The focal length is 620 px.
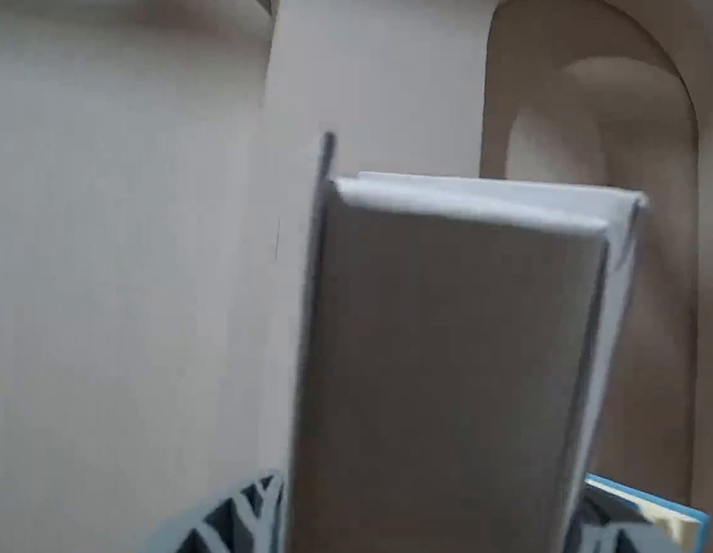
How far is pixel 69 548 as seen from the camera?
1284 mm

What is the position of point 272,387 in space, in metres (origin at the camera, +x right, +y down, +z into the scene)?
(-0.172, 0.219, 1.232)

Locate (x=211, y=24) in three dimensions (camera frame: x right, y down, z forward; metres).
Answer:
(-0.360, -0.617, 1.517)

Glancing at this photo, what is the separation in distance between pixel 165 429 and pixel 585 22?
1.60 metres

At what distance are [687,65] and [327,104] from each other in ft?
3.86

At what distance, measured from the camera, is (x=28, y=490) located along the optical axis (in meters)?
1.29

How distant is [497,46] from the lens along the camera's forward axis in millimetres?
1687

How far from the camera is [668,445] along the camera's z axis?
1.61 m

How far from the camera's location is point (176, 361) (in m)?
1.39

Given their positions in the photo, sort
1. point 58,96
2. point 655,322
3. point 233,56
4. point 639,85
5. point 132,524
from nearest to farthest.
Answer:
point 132,524 → point 58,96 → point 233,56 → point 655,322 → point 639,85

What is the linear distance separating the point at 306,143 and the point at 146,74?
0.46m

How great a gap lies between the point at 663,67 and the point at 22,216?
1.81 m

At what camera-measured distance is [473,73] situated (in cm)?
143.4

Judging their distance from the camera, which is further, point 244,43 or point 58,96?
point 244,43

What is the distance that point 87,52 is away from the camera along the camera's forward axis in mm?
1447

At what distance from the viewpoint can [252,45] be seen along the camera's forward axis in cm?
153.0

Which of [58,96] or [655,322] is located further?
[655,322]
